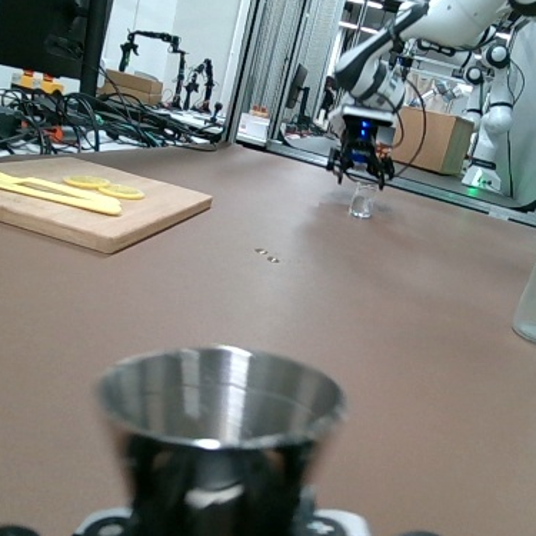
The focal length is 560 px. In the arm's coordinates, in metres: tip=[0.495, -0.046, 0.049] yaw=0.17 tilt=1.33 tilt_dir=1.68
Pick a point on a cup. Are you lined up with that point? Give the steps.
Cup: at (220, 406)
Spot straight below the gripper: below the picture
Offset right in the picture ≈ -0.012 m
Offset up in the picture ≈ -0.014 m (measured in the arm's xy plane; from this camera angle, the point appears above the landing spot)
Picture right, in the arm's axes = (cos(yaw), sin(yaw)) = (cos(0.17), sin(0.17)) = (0.986, 0.169)
Picture up, in the arm's axes = (-sin(yaw), cos(yaw)) = (-0.169, 0.986)
Move = offset right · picture right + offset up · picture up = -0.012 · (0.986, 0.169) + (-0.014) · (-0.169, 0.986) = (-0.009, -0.016) m
Target = tip + move = (0.495, -0.046) + (-0.009, -0.016) = (0.486, -0.062) m
Distance to move = √((-0.009)² + (-0.016)²) = 0.018 m
Lined up (within 0.02 m)? 0.018 < 0.02, so yes
